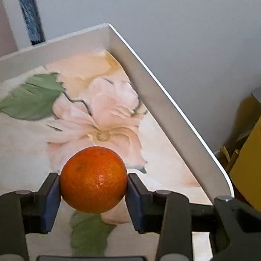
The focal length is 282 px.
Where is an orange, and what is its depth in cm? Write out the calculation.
Position in the image: (94, 179)
Edges: (60, 178), (127, 181)
Span in the image = √((127 - 60)² + (181 - 178)²) = 67 px
Physical span ≈ 3.2 cm
Depth = focal length · physical span / span in the image = 282 · 3.2 / 67 = 13.5 cm
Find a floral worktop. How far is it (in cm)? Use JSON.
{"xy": [19, 153], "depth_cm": 23.1}
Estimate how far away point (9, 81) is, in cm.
26.9
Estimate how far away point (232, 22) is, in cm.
46.9
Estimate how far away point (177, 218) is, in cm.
7.8
